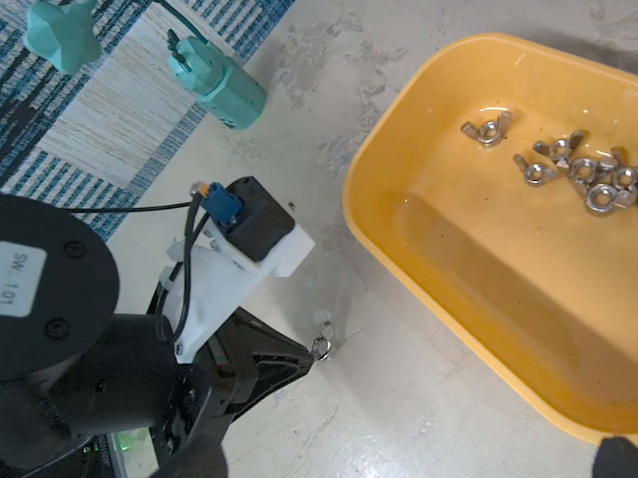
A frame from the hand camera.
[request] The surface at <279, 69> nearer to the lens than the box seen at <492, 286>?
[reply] no
